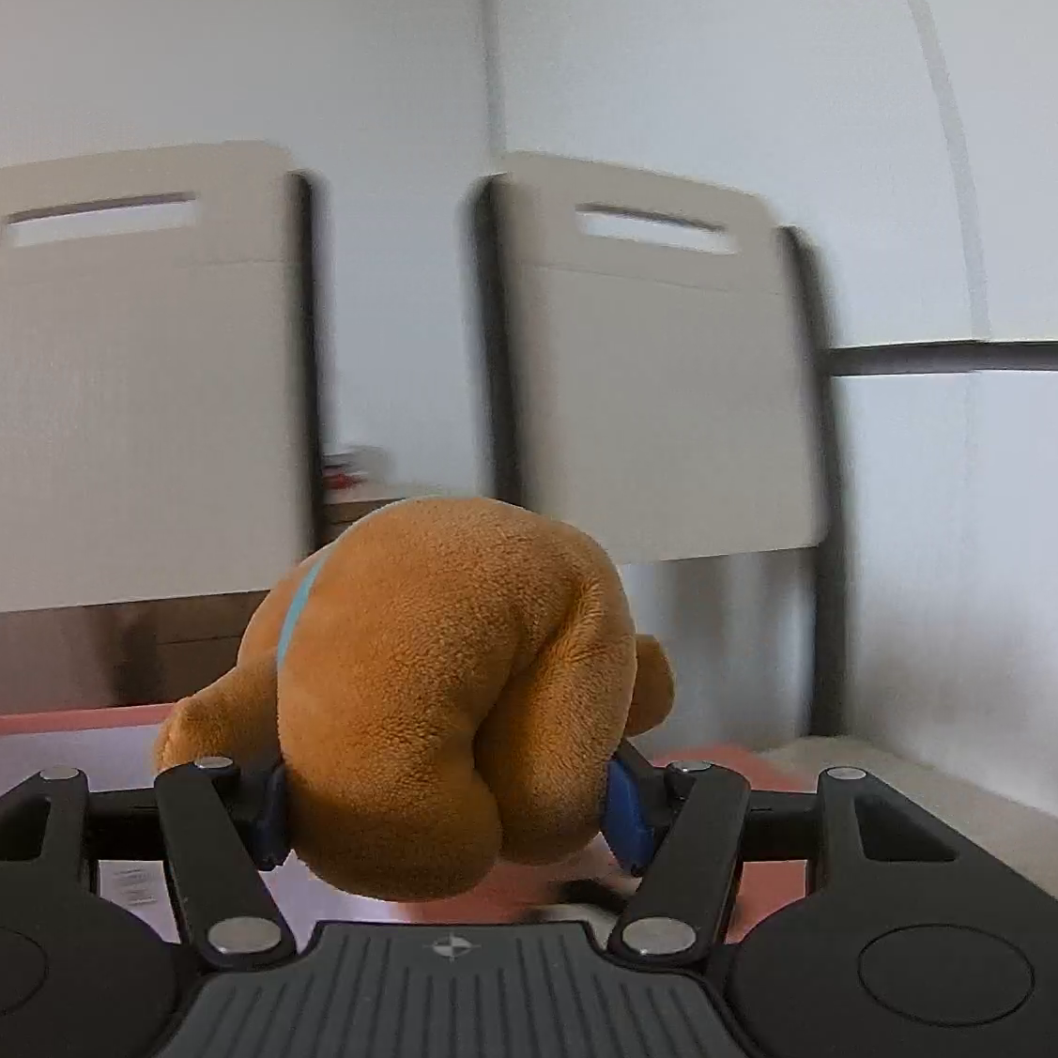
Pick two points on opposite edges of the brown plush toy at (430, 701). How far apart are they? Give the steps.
Actual size ≈ 7.6 cm
Opposite edges: (315, 875), (552, 520)
Apparent size = √((552 - 315)² + (875 - 520)²) = 427 px
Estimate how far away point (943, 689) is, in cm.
48.8
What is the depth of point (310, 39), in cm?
120.4
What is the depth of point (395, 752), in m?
0.107
